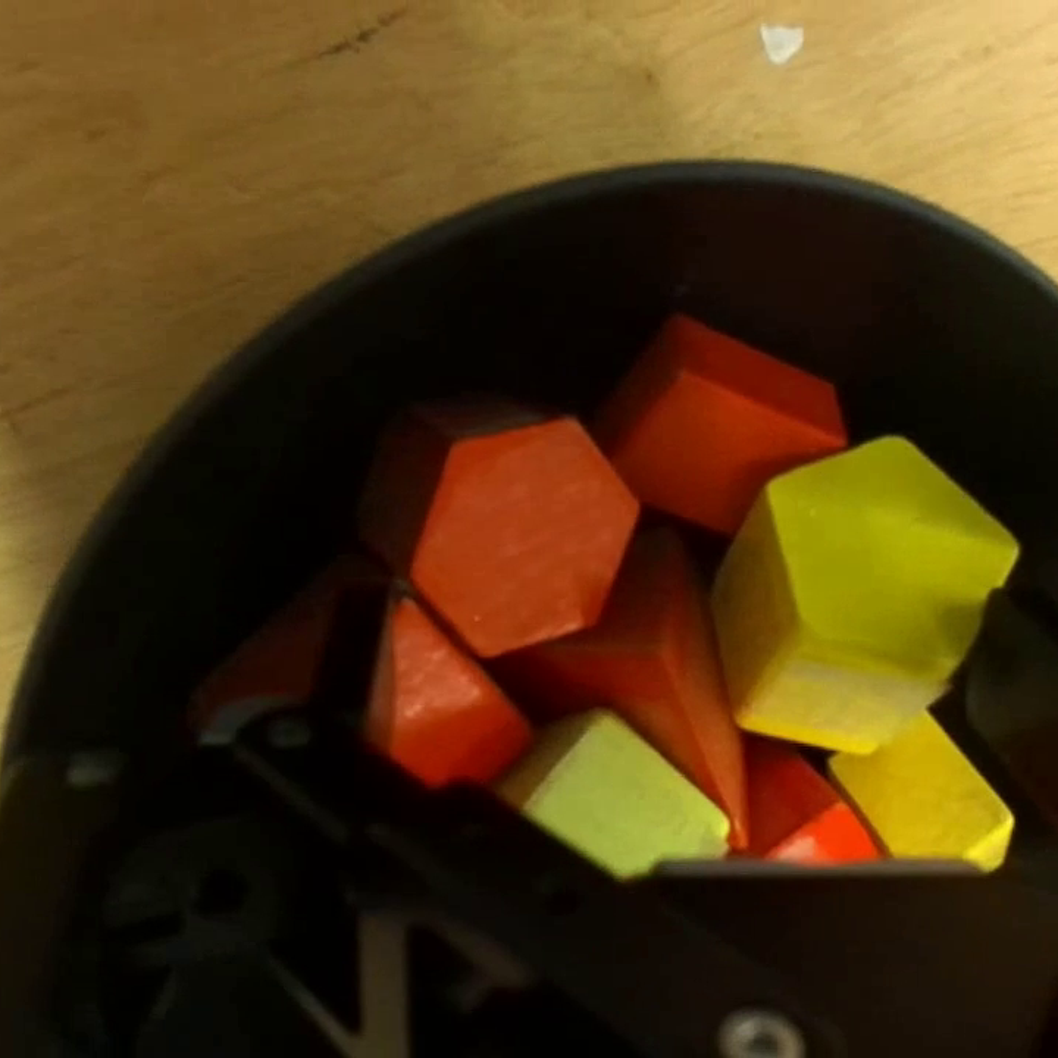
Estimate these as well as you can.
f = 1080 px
Operator: Were the chunkier yellow block at (936,813) and the red block at (720,416) swapped, would the camera then see the red block at (720,416) to the right or left of the chunkier yellow block at (936,813)?
Robot: right
Operator: To swap the places of the red block at (720,416) and the chunkier yellow block at (936,813), which way in the image must the chunkier yellow block at (936,813) move, left or right?
Robot: left
